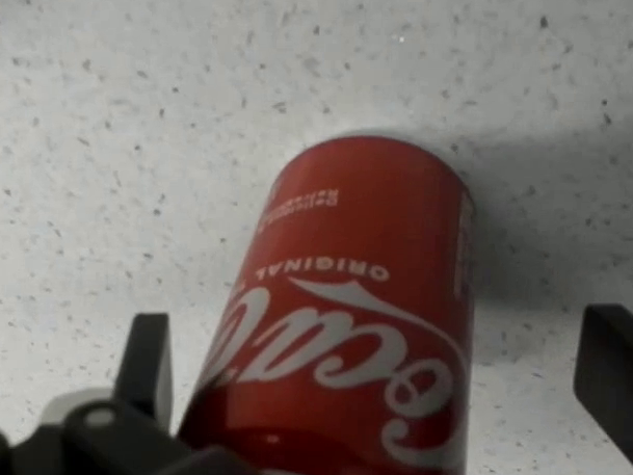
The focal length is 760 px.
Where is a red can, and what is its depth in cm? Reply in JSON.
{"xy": [333, 386], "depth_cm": 13.4}
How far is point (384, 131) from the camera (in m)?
0.194
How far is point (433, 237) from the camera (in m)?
0.166
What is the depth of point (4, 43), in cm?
20.8
